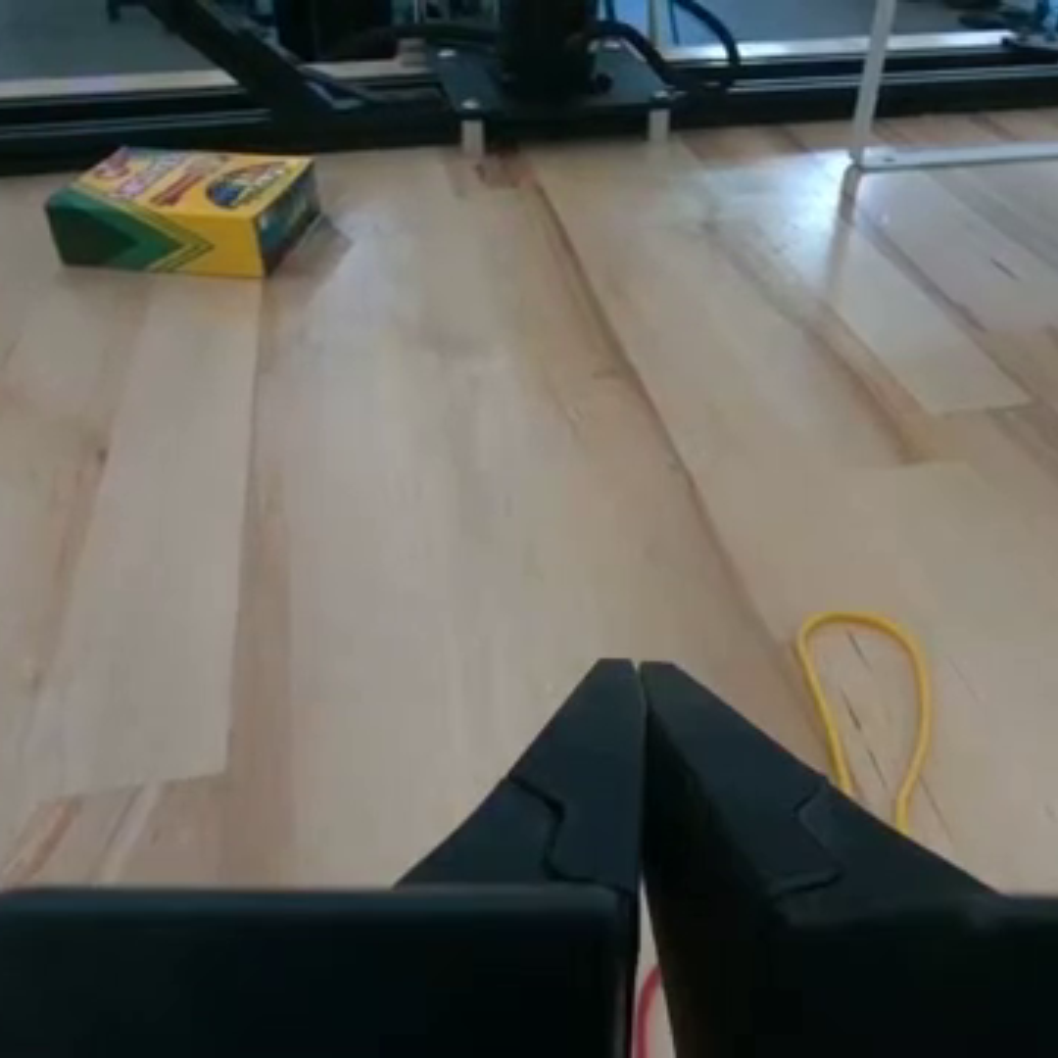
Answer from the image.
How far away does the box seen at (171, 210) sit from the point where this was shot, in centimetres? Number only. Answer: 40.1
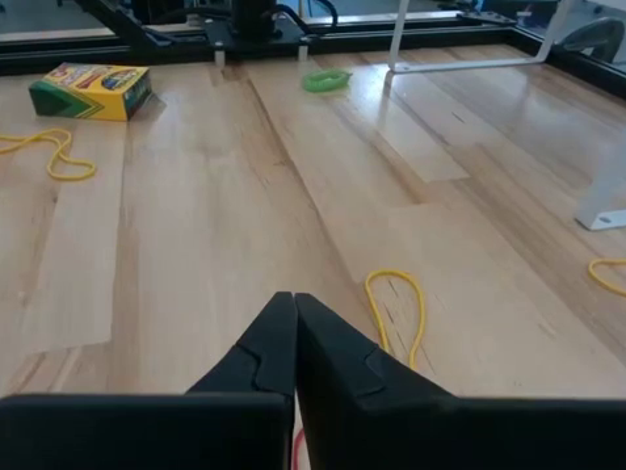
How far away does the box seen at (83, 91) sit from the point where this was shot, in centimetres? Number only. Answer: 40.0
